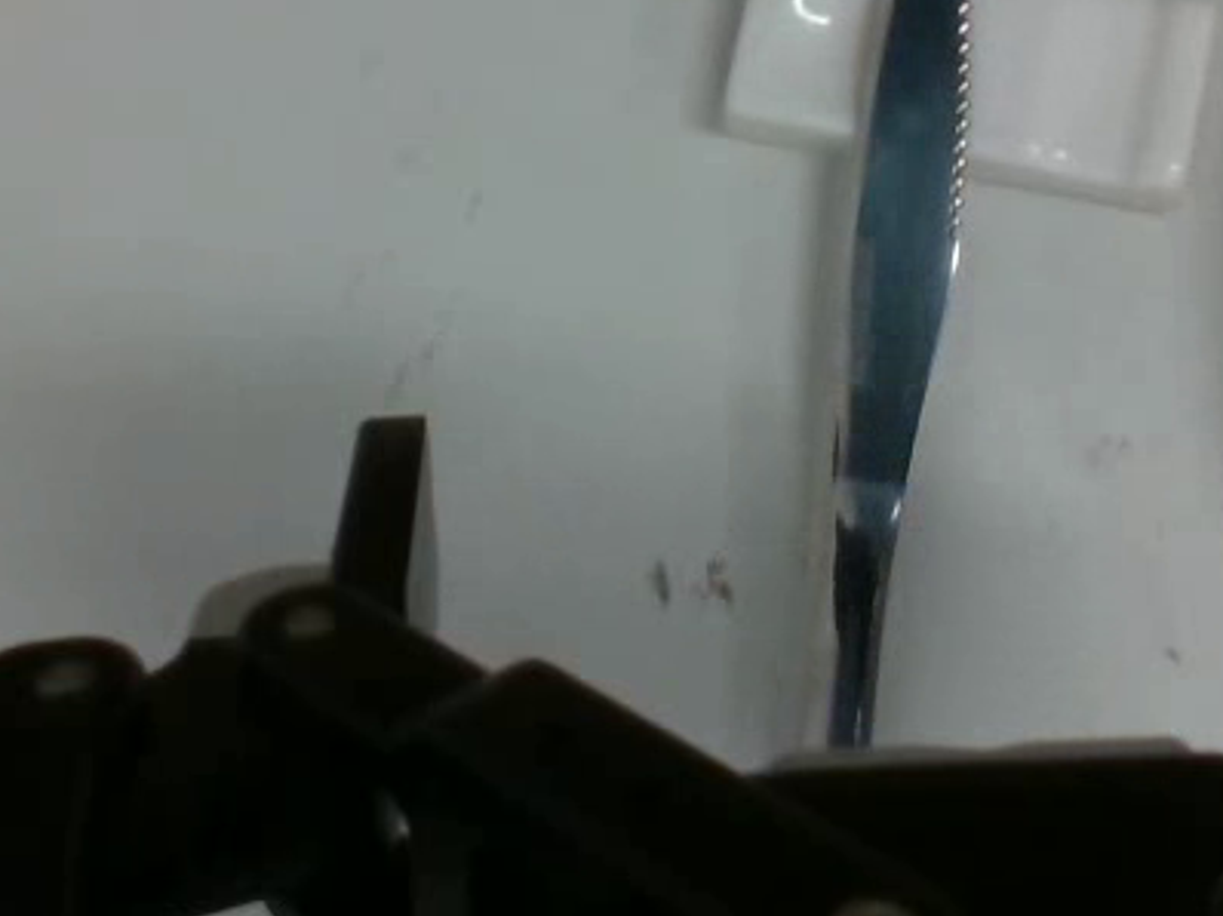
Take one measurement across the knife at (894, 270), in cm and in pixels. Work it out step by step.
Real size ≈ 1.5 cm
Opposite edges: (853, 266), (950, 277)
Size in the image = √((950 - 853)² + (277 - 266)²) = 98 px
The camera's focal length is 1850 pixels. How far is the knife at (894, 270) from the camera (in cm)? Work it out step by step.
Depth = focal length × real size / size in the image = 1850 × 1.5 / 98 = 28.3 cm
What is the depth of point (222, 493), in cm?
32.8
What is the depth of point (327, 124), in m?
0.34
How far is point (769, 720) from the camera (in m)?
0.30
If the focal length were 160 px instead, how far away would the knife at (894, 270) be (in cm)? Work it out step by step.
Depth = focal length × real size / size in the image = 160 × 1.5 / 98 = 2.4 cm
